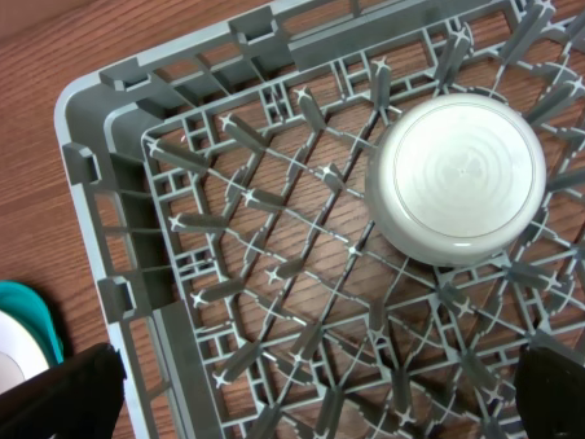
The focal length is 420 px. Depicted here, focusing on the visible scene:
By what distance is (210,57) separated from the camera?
31.1 centimetres

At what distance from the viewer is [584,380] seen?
2.79 inches

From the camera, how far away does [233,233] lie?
358 millimetres

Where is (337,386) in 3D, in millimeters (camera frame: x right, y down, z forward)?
(36, 132, 332)

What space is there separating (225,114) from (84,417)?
307 mm

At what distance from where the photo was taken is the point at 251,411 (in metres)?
0.353

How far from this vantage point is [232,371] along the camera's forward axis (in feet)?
1.049

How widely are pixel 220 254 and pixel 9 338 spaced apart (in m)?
0.214

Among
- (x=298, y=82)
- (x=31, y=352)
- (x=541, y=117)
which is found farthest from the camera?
(x=31, y=352)

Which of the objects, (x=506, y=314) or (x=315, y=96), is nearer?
(x=506, y=314)

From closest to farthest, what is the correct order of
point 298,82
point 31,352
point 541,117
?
point 541,117, point 298,82, point 31,352

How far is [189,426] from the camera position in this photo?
314 millimetres

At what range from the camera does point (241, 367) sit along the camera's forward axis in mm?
326

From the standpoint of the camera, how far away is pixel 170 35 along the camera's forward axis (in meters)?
0.390

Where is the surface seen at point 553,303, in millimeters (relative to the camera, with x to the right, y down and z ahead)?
(193, 62, 298)

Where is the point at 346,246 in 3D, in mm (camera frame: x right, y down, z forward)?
(44, 22, 341)

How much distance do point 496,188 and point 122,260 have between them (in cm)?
26.7

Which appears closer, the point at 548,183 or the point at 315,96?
the point at 548,183

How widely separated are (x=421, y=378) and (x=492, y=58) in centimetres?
26.0

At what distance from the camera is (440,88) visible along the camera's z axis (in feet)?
1.059

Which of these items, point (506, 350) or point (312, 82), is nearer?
point (506, 350)

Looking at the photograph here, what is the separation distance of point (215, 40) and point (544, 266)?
0.287 metres

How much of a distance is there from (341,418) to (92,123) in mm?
296
